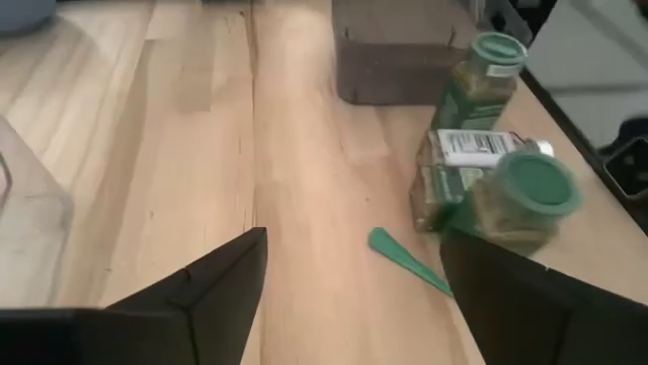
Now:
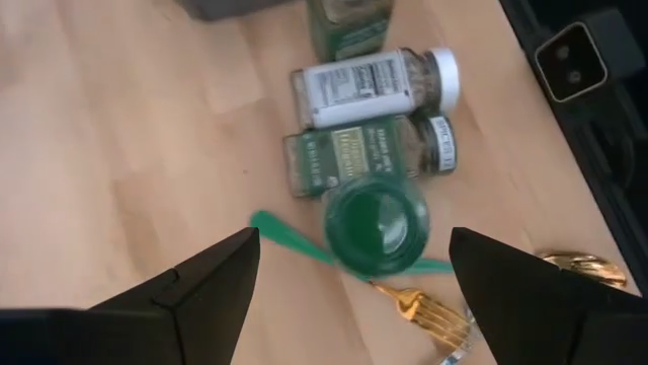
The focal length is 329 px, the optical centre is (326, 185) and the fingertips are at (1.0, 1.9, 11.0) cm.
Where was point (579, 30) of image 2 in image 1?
[641, 142]
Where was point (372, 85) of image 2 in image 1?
[488, 146]
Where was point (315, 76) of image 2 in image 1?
[446, 134]
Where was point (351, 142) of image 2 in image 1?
[475, 177]
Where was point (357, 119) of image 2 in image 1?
[478, 165]
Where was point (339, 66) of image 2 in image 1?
[464, 131]
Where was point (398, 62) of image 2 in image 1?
[507, 137]
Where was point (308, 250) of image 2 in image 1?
[420, 272]
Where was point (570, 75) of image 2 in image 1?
[639, 175]
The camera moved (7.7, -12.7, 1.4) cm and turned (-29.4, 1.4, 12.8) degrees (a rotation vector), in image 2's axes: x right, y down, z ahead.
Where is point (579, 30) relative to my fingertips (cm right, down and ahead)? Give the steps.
Match in image 1: (641, 142)
Lens distortion: small
Corrected for the turn = (641, 142) rotated by (29.4, -1.4, -12.8) degrees = (677, -156)
Disparity in y = -156 - 30 = -186 px
Pixels from centre = -156 - 185 = -341 px
Depth = (focal length × move down - pixels from centre × move ahead) / disparity = (329 × (-12.7) - (-341) × 1.4) / (-186) = (-4178.3 - (-477.4)) / (-186) = -3700.9 / (-186) = 19.9 cm
Right of the camera ≈ 15.5 cm
Down from the camera ≈ -9.5 cm
Offset = (right, down, depth) - fingertips = (15.5, -9.5, 19.9) - (1.0, 1.9, 11.0) = (14.5, -11.4, 8.9) cm
Between the fingers? no
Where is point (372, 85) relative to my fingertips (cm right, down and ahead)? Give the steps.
Match in image 1: (488, 146)
Lens distortion: small
Corrected for the turn = (488, 146) rotated by (29.4, -1.4, -12.8) degrees = (482, -100)
Disparity in y = -100 - 85 = -185 px
Pixels from centre = -100 - 185 = -285 px
Depth = (focal length × move down - pixels from centre × move ahead) / disparity = (329 × (-12.7) - (-285) × 1.4) / (-185) = (-4178.3 - (-399)) / (-185) = -3779.3 / (-185) = 20.4 cm
Right of the camera = (x - centre x) × depth / focal length = (372 - 326) × 20.4 / 329 = 2.9 cm
Down from the camera = (y - centre y) × depth / focal length = (85 - 185) × 20.4 / 329 = -6.2 cm
Offset = (right, down, depth) - fingertips = (2.9, -6.2, 20.4) - (1.0, 1.9, 11.0) = (1.9, -8.1, 9.4) cm
Between the fingers? no
